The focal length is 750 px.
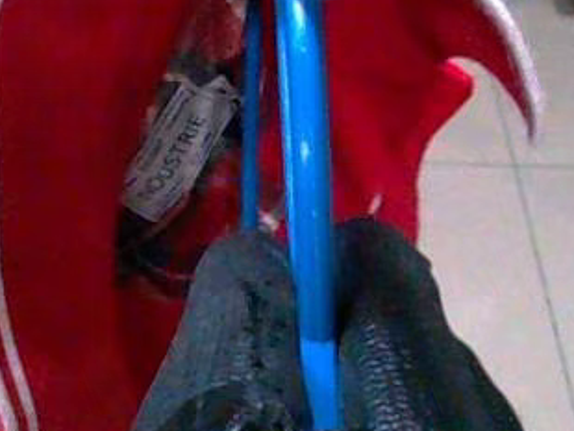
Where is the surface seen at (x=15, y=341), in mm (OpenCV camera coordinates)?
(-57, 26, 155)

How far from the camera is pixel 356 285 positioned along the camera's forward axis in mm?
78

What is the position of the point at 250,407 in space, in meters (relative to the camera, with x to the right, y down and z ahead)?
(-0.003, 0.016, 0.063)

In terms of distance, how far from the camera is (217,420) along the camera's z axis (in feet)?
0.202

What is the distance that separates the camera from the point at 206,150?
186 mm

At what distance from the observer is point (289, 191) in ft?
0.252

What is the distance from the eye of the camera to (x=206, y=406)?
6.3 centimetres

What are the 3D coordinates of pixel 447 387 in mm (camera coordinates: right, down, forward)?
(14, 15, 65)

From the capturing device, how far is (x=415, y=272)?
80mm

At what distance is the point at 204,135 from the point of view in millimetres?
185

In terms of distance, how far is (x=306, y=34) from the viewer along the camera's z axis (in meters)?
0.077

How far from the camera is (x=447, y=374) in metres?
0.066
